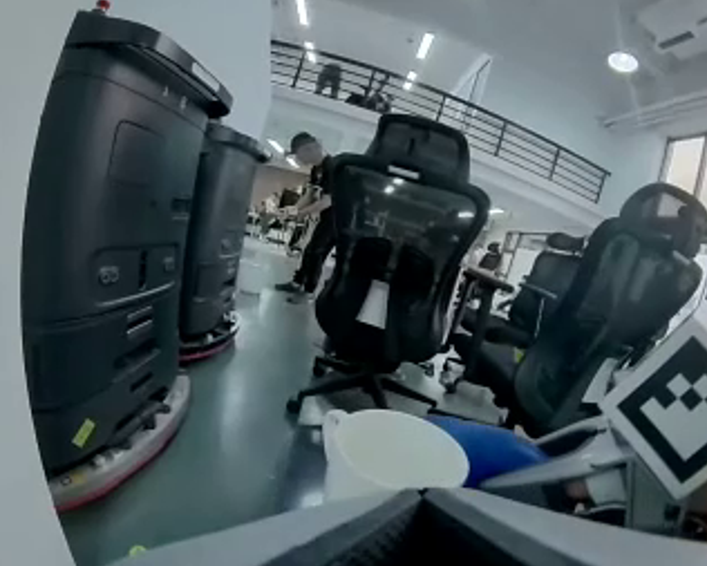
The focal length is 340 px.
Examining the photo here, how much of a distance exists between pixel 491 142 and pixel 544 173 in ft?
3.767

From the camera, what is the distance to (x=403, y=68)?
5567 millimetres

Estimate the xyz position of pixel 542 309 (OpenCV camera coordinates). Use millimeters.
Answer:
(1033, 130, 1659)

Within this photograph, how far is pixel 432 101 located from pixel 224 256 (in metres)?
5.085

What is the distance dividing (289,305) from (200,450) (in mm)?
1998

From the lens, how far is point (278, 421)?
1.239 meters

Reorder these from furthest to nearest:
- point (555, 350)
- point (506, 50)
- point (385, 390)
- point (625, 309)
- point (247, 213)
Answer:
point (506, 50), point (247, 213), point (385, 390), point (555, 350), point (625, 309)

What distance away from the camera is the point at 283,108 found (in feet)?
17.934

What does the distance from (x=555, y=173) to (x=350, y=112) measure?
3730 mm

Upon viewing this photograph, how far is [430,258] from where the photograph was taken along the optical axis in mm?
1090

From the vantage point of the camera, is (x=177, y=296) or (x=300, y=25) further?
(x=300, y=25)

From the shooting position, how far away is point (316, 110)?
17.794 feet

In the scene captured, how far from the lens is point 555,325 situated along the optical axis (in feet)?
2.698

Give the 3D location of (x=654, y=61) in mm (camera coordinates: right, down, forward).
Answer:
(4761, -4028, 3857)

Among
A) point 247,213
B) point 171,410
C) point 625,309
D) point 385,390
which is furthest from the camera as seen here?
point 247,213

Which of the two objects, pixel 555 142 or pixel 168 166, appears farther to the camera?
pixel 555 142

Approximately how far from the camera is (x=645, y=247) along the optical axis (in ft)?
2.182

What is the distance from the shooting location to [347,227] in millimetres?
1143

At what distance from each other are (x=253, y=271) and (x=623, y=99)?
674.0 centimetres

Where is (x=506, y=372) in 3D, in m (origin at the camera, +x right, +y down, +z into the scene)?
(0.476, 0.277, 0.955)

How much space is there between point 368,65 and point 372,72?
0.455 ft

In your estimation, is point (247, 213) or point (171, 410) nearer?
point (171, 410)

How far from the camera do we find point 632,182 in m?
4.899
